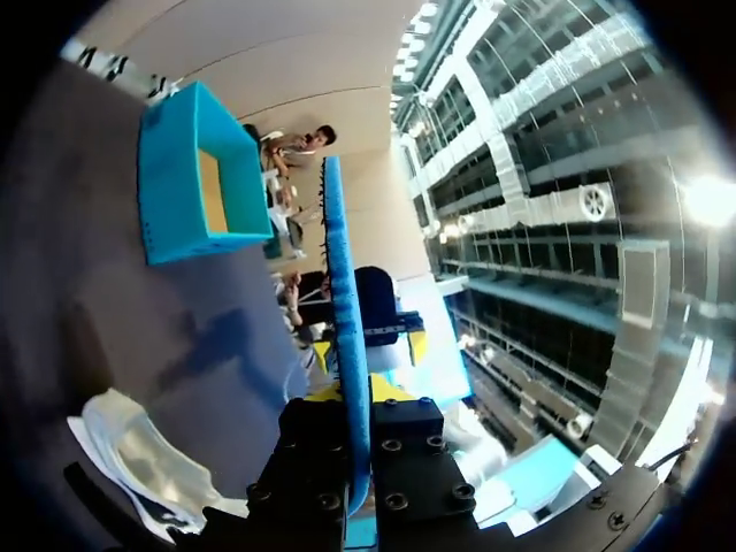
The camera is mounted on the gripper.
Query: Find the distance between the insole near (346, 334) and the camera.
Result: 0.074 m
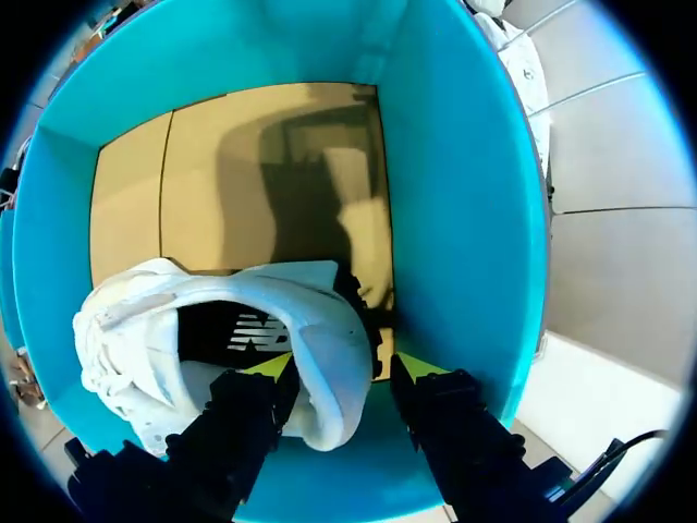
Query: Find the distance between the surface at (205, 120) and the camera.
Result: 0.156 m
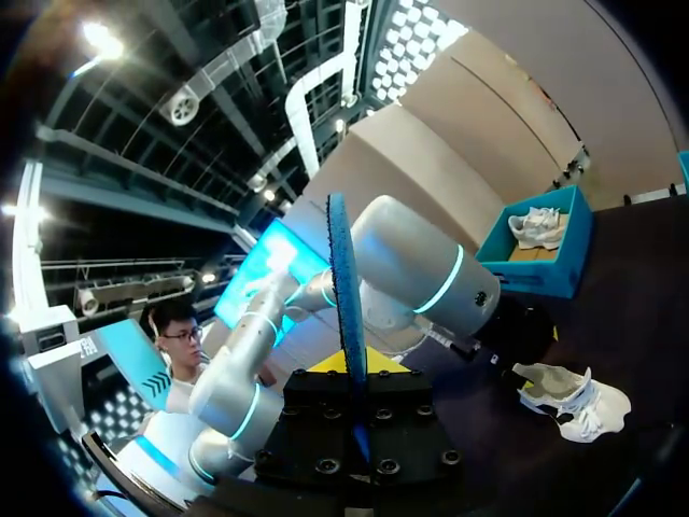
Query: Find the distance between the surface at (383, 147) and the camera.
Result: 1.616 m
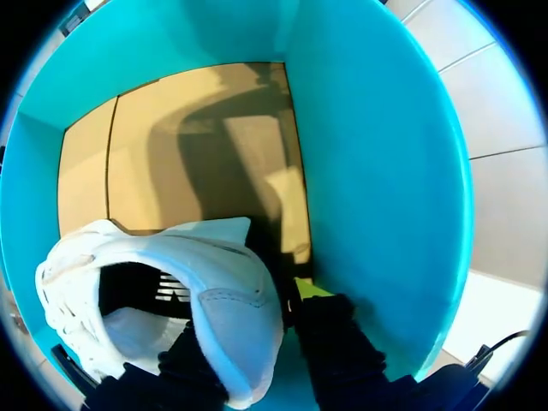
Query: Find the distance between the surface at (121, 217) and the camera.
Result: 0.138 m
